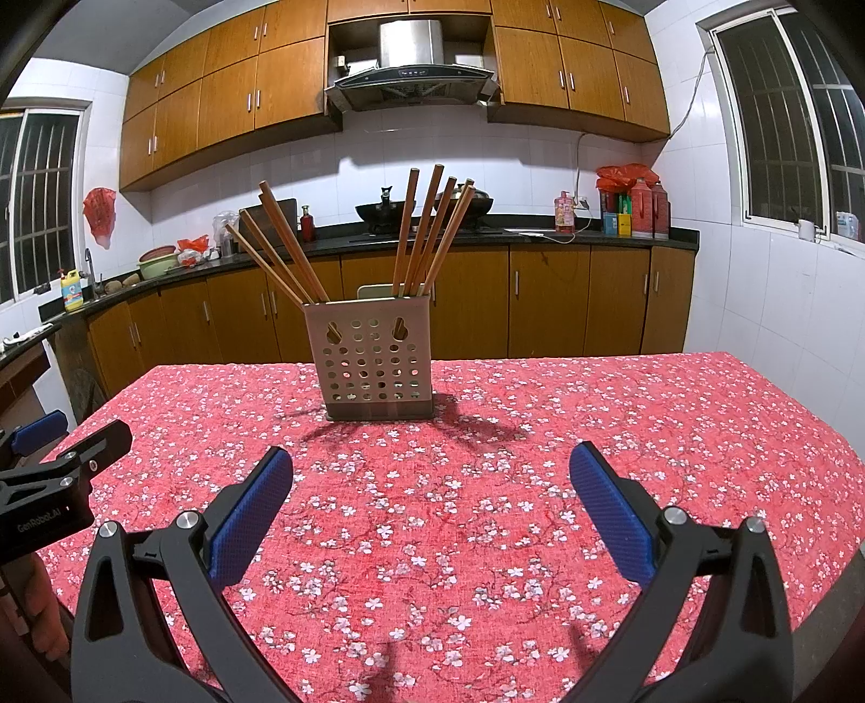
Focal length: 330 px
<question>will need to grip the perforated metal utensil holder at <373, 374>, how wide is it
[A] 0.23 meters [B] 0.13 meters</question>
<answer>[B] 0.13 meters</answer>
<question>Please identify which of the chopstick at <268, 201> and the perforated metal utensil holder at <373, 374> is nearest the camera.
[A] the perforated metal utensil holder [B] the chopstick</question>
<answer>[B] the chopstick</answer>
